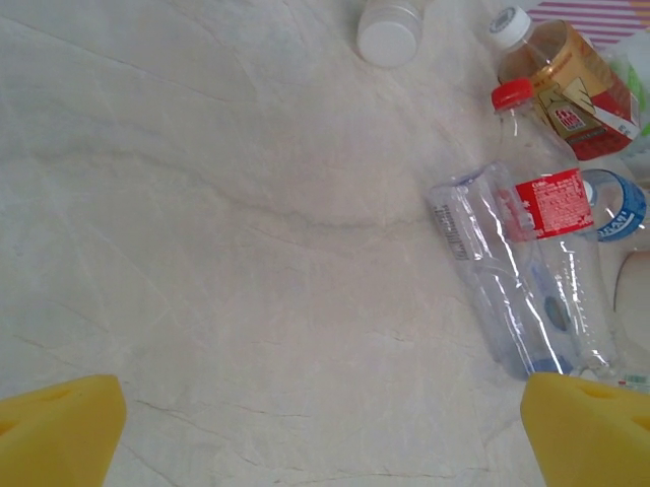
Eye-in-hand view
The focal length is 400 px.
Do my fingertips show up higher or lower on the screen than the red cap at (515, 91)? Lower
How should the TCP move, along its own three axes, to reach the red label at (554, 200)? 0.175 metres right, 0.027 metres down and 0.212 metres forward
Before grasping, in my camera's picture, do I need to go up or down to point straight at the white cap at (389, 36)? Up
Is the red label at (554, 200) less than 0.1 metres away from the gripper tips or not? No
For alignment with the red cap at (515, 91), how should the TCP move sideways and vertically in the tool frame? 0.155 metres right and 0.044 metres up
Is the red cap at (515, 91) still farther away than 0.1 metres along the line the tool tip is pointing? Yes
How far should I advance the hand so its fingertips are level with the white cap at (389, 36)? 0.211 metres
